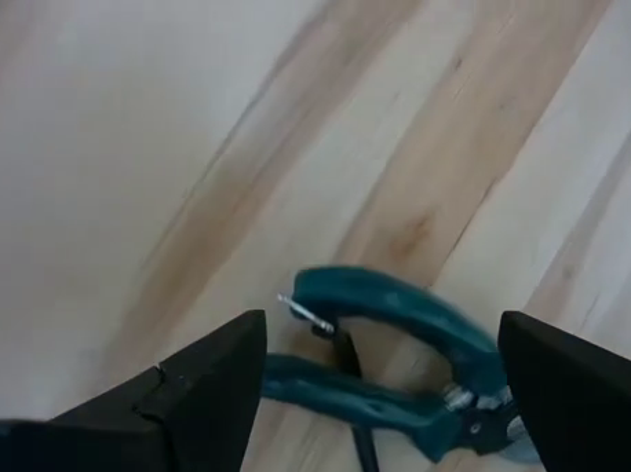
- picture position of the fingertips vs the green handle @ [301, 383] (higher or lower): higher
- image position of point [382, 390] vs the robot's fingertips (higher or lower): lower
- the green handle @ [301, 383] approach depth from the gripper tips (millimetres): 17
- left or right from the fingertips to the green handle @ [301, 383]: left
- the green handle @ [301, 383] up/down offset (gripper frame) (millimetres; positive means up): -28
